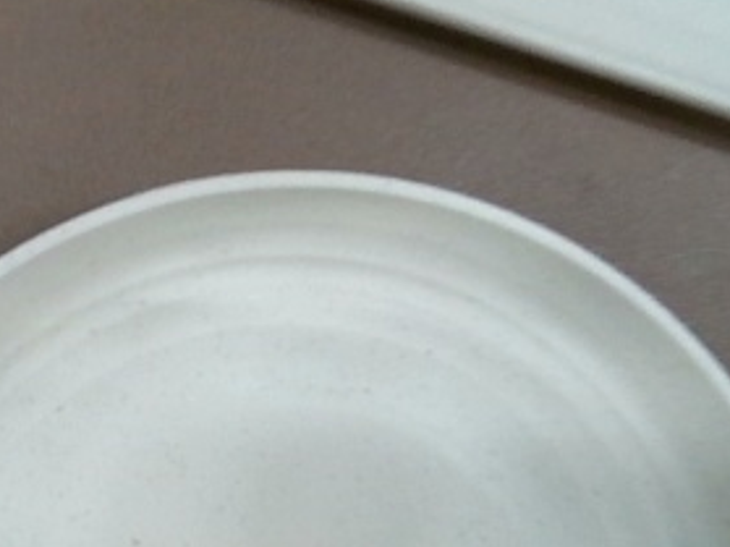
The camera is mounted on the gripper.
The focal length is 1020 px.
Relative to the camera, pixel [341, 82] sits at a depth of 8.2 inches.
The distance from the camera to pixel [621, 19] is 8.4 inches.
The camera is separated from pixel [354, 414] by 7.9 inches.
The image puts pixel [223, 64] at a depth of 8.0 inches.
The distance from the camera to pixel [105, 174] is 7.7 inches.
